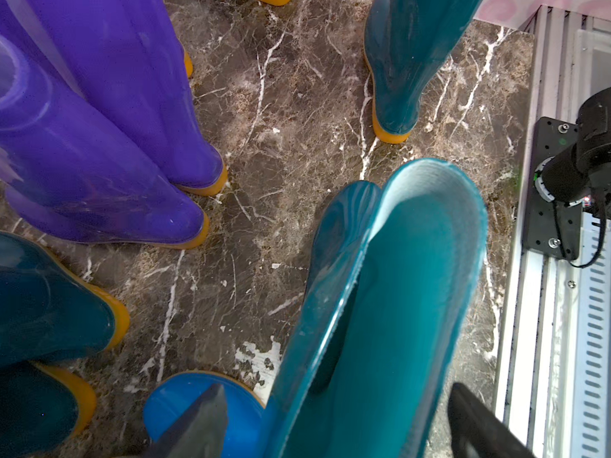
**Question:** Relative to the claw's center line in the wrist camera, how far up or down is the dark teal rain boot seen at (419, 18) (mm)? Answer in a sentence.
**Answer:** In the tool frame, the up-or-down offset from the tool line to the dark teal rain boot seen at (419, 18) is 138 mm up.

**Question:** distance left right from fingers to the dark teal rain boot seen at (419, 18) (mm)? Answer in a sentence.
**Answer:** I need to move sideways to line up with the dark teal rain boot seen at (419, 18), and the move is 75 mm to the right.

**Question:** Does the TCP fall short of the dark teal rain boot seen at (419, 18) after 100 mm along its heading?
**Answer:** yep

